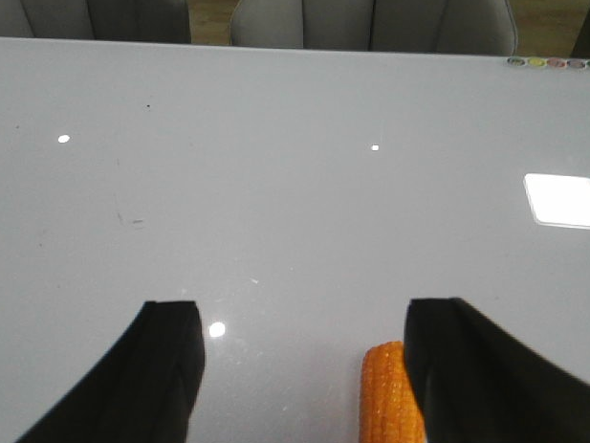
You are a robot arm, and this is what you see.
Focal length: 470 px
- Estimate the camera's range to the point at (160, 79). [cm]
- about 67.8 cm
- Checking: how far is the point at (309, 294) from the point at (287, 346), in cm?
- about 5.4 cm
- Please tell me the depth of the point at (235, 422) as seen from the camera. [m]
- about 0.345 m
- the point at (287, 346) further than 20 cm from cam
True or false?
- true
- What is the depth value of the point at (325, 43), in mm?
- about 866 mm
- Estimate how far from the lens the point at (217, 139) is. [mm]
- about 578 mm
